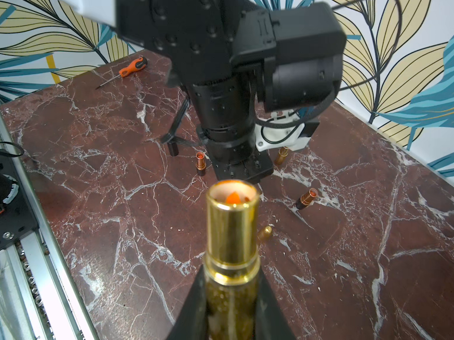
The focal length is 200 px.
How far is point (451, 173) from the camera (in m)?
0.492
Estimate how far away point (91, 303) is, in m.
0.308
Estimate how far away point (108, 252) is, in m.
0.344
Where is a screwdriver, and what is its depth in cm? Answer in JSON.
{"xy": [138, 63], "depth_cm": 56.1}
